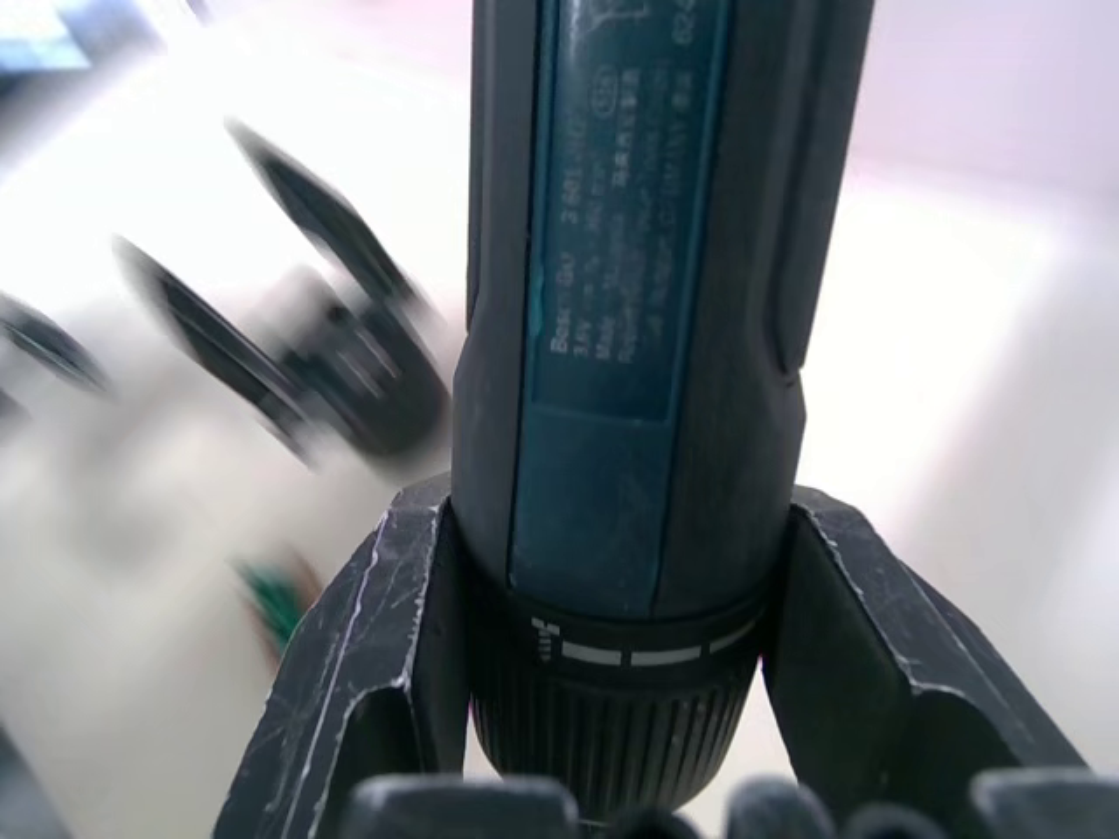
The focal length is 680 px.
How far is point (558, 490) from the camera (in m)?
0.064
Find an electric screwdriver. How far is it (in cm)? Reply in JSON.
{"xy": [658, 140], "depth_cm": 5.5}
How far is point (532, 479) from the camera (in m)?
0.065
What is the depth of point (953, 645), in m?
0.060
